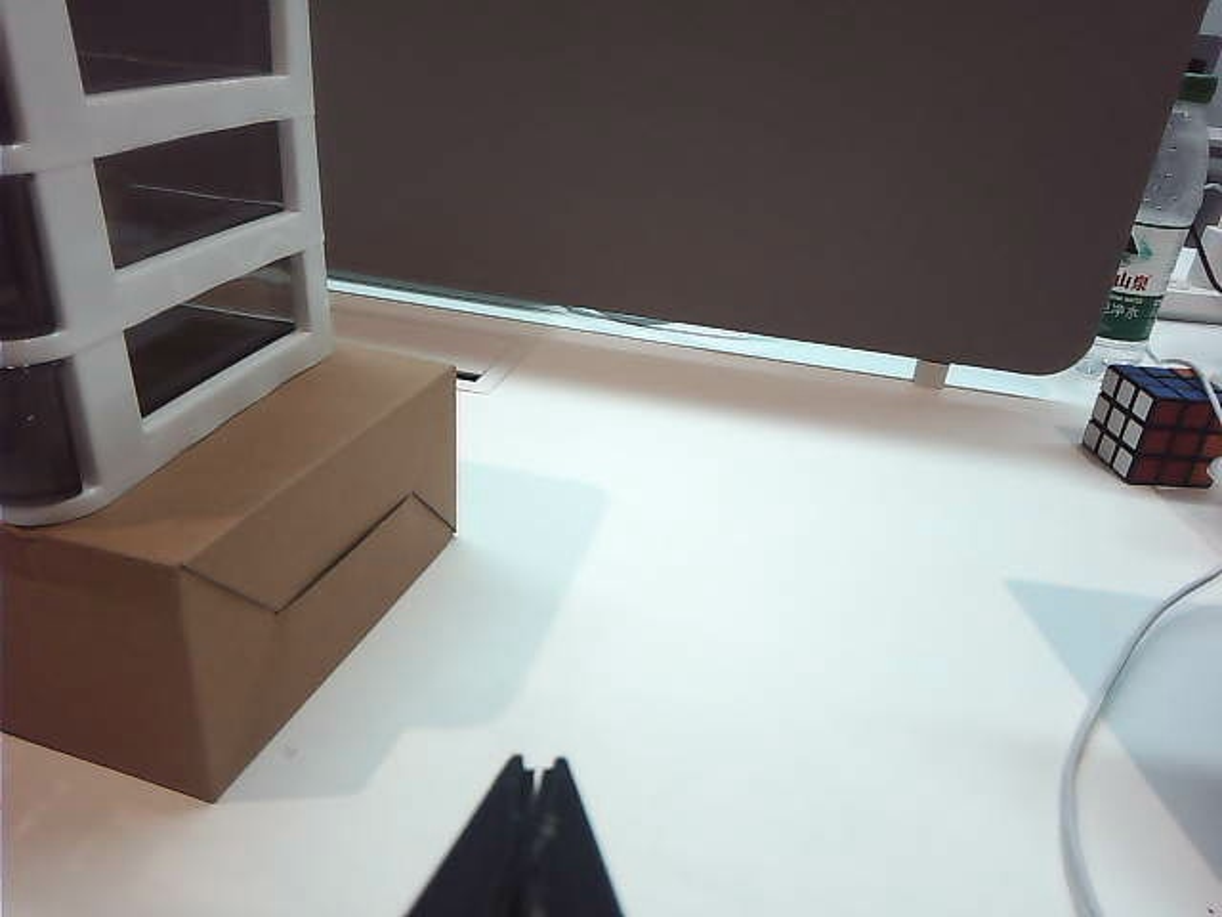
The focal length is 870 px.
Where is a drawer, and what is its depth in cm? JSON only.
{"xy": [117, 249], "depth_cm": 25.5}
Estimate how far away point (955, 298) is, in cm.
62.7
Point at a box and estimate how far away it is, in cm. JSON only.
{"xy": [231, 574], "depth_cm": 26.4}
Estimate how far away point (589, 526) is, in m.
0.45
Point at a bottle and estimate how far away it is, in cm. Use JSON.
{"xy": [1146, 266], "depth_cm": 67.5}
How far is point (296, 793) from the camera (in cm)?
28.6
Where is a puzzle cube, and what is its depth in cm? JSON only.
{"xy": [1154, 426], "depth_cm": 53.8}
